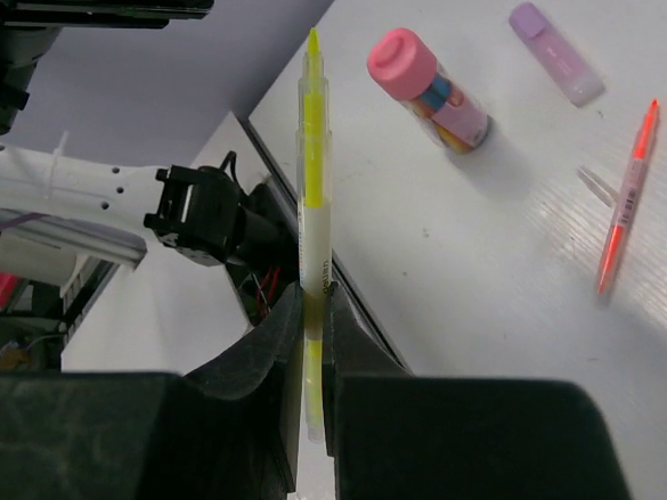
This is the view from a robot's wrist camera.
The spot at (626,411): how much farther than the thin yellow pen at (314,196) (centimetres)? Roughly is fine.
14
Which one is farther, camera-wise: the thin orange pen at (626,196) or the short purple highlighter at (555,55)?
short purple highlighter
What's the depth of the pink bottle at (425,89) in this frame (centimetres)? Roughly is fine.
32
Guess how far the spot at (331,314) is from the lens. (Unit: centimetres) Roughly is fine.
11
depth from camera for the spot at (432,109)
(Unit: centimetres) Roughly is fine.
34
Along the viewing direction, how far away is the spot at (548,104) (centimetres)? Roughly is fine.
35
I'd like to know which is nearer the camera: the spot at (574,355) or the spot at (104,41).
spot at (574,355)
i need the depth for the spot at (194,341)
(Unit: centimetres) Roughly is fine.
59
